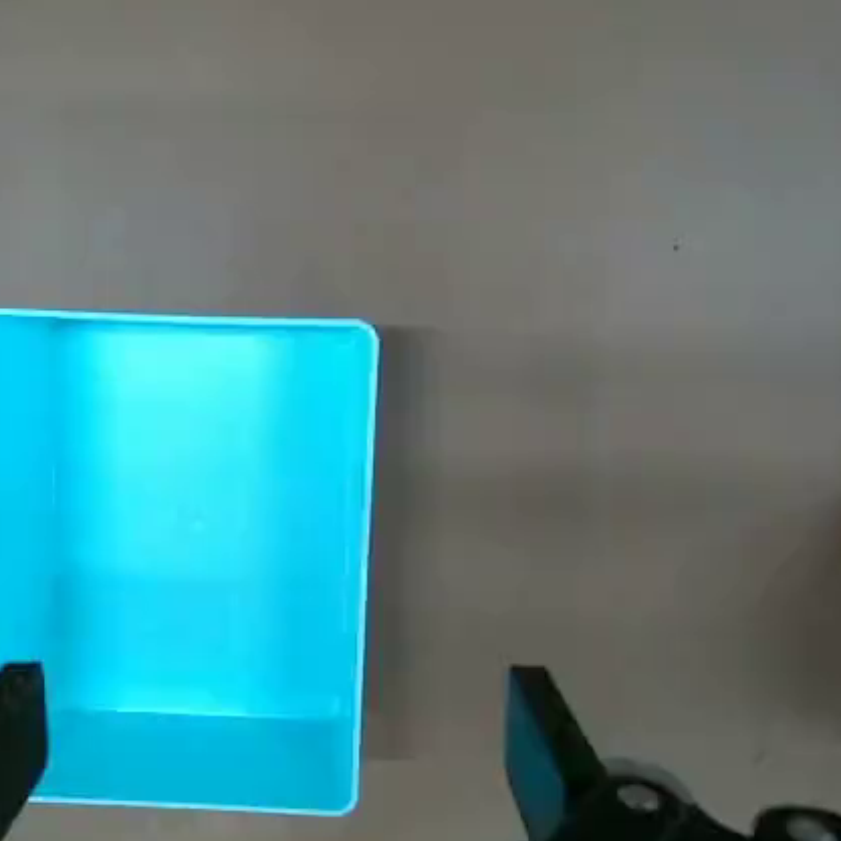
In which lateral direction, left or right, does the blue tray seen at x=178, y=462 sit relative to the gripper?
left
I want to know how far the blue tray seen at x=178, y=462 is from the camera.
around 22.7 inches
